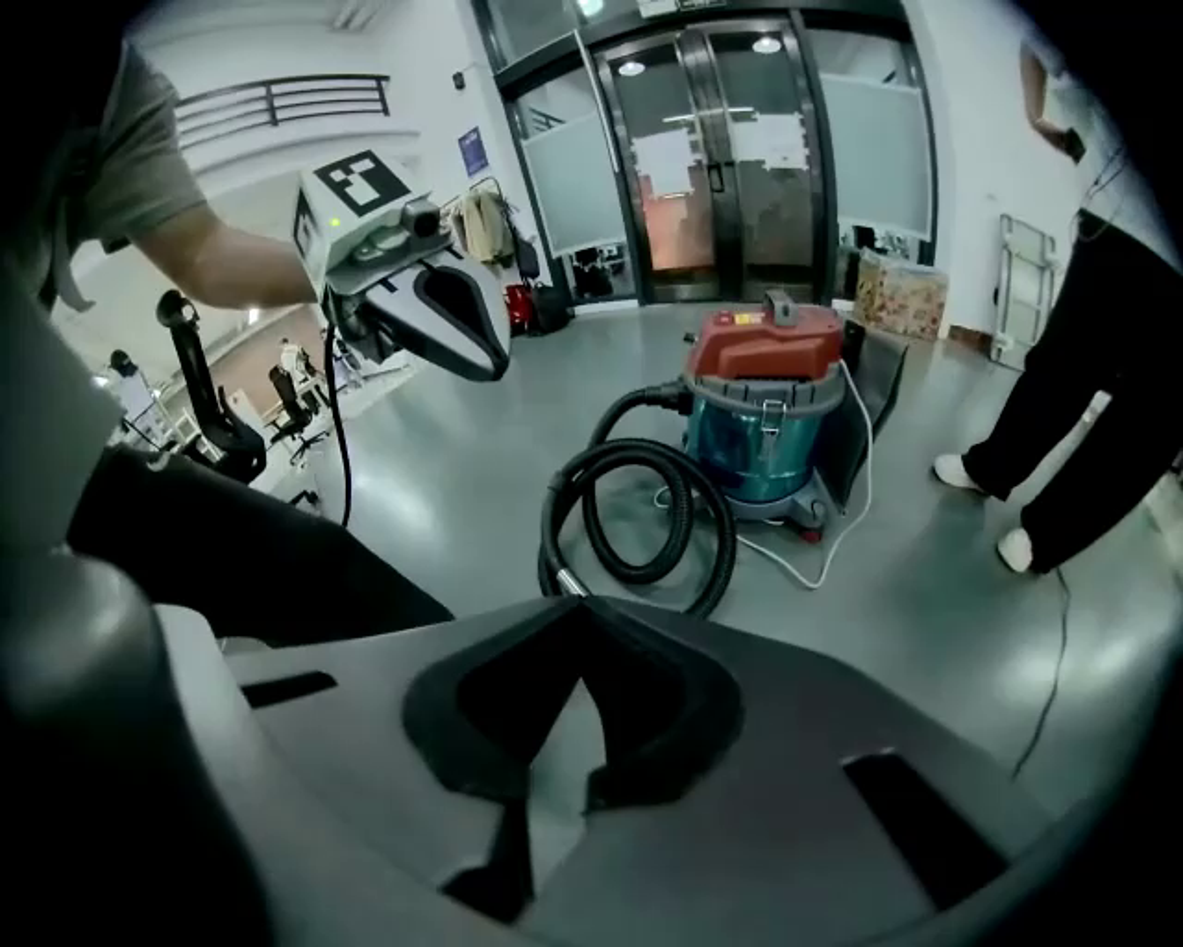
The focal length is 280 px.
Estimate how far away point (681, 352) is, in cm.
149.1
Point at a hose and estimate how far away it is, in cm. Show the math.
Position in the image: (605, 455)
Edges: (553, 479), (728, 505)
Apparent size = sqrt((728 - 553)^2 + (505 - 479)^2) = 177 px
True size ≈ 38.6 cm
Distance = focal length * true size / apparent size = 280 * 38.6 / 177 = 61.1 cm
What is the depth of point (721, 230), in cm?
179.9
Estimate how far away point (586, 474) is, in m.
0.655
